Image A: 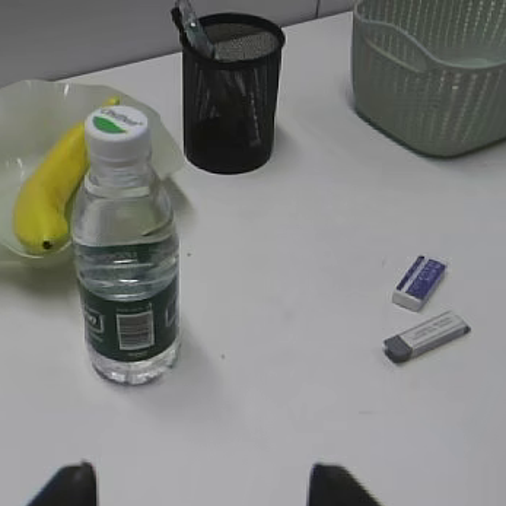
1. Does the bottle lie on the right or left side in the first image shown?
left
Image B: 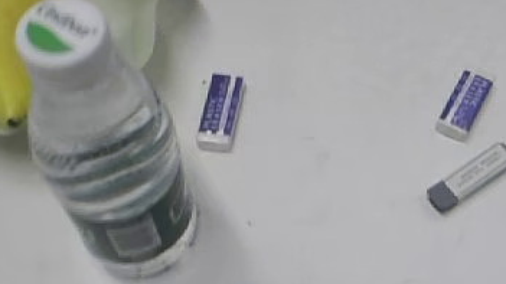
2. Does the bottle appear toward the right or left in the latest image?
left
